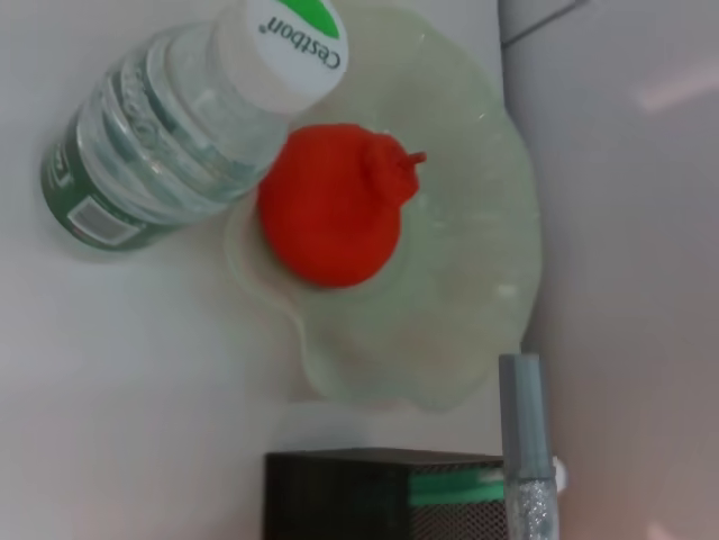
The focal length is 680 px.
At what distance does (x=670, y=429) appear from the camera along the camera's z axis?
41.4cm

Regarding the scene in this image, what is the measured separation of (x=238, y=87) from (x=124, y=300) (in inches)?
6.44

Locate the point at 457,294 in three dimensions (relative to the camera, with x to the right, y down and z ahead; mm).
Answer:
(56, 14, 416)

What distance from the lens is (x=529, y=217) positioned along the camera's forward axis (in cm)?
42.0

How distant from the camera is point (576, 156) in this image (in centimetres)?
47.8

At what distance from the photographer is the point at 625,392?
43.9 centimetres

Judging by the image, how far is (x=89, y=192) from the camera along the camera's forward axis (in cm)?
24.2

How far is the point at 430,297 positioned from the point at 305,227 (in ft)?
0.37

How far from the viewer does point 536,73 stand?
0.51 m

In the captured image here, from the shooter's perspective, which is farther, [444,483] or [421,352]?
[421,352]

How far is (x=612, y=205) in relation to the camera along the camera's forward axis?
0.45 meters

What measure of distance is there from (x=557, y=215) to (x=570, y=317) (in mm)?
74

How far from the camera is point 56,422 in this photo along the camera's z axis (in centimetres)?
28.8

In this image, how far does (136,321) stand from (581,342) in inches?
11.66

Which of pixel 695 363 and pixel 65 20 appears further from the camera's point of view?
pixel 695 363

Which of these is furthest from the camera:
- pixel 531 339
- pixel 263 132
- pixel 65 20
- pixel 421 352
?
pixel 531 339

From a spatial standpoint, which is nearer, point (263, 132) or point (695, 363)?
point (263, 132)

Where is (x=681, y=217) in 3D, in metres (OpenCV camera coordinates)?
(0.190, -0.032, 0.415)

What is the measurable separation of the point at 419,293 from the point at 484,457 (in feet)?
0.41

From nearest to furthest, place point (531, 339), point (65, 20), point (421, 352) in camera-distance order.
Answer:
point (65, 20) < point (421, 352) < point (531, 339)

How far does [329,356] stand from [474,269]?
116 mm

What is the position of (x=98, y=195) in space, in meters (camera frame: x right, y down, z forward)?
(-0.094, -0.027, 0.239)

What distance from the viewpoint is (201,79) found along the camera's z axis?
19.3 centimetres
